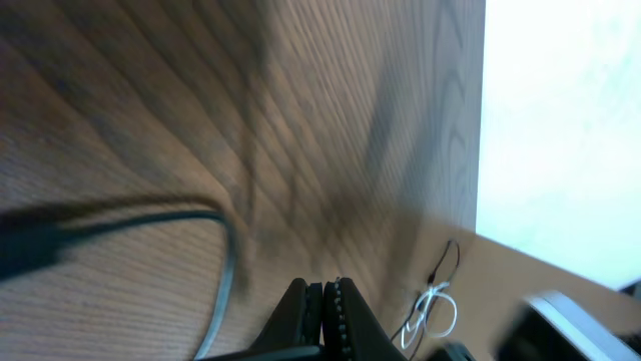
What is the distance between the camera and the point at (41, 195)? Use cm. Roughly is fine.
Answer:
10 cm
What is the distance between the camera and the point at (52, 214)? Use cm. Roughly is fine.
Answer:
11 cm
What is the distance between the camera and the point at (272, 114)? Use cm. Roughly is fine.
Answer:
17 cm
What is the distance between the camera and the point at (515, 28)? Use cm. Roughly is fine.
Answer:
37 cm
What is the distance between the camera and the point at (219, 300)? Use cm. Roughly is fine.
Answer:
18 cm
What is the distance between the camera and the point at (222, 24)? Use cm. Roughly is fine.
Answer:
13 cm
